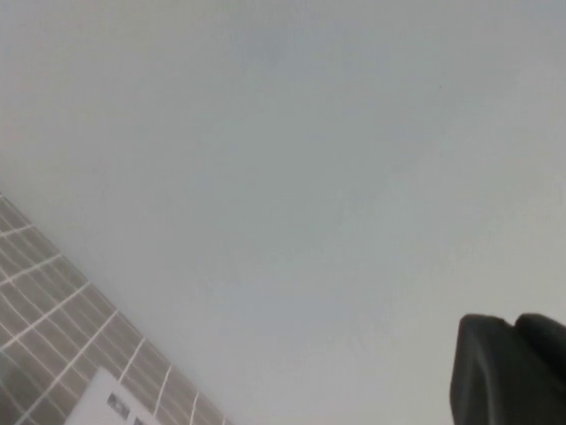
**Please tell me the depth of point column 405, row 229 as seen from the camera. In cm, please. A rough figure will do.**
About 72cm.

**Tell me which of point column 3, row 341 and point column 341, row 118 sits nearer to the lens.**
Point column 3, row 341.

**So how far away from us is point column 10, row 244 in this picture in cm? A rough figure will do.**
About 66cm.

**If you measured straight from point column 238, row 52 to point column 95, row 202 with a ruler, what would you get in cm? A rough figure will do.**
About 25cm.

